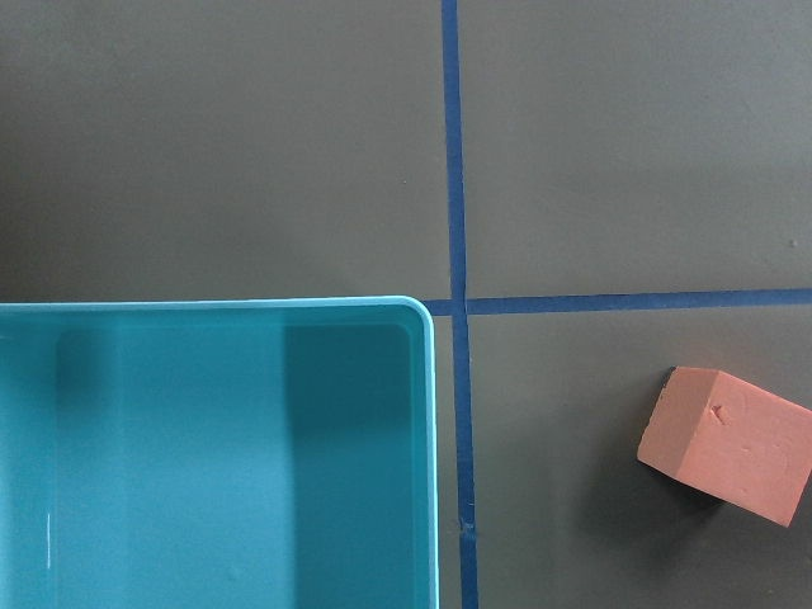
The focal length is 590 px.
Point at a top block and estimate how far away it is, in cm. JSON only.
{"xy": [728, 438], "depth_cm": 30.3}
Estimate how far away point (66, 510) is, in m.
0.362
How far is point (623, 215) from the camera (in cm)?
36.8
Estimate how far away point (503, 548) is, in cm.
36.1
